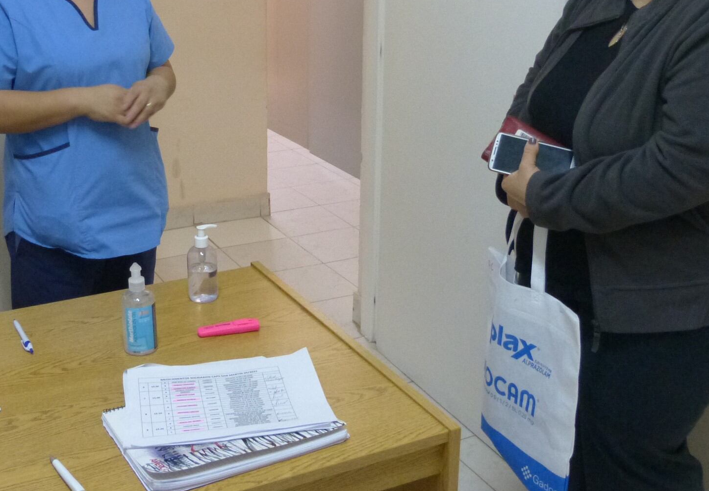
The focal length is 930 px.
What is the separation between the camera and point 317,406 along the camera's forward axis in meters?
1.49

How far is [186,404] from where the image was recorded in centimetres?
146

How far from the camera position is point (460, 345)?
110 inches

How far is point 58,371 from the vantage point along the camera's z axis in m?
1.58

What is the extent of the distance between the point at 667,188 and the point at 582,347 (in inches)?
17.8

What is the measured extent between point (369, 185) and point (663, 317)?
150cm

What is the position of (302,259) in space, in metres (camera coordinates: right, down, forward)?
(-0.23, 0.06, 4.12)

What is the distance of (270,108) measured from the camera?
6.25 m

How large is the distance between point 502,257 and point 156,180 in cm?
80

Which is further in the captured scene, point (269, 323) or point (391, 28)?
point (391, 28)

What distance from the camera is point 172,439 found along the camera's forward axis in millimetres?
1362

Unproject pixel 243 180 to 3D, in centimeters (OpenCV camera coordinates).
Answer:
(-55, -32, 458)

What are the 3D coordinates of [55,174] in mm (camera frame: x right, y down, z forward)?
(-646, -152, 1951)

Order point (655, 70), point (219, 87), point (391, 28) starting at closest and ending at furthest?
point (655, 70) → point (391, 28) → point (219, 87)

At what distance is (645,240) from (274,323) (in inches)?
27.8

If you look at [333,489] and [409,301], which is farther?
[409,301]

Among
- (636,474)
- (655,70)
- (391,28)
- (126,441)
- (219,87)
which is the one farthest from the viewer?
(219,87)

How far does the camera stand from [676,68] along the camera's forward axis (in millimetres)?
1601

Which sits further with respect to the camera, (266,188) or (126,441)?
(266,188)

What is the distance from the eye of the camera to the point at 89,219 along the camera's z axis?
6.53ft

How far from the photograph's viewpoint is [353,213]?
4734 millimetres

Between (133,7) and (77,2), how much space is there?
141 mm

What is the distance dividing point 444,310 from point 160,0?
2.11 meters
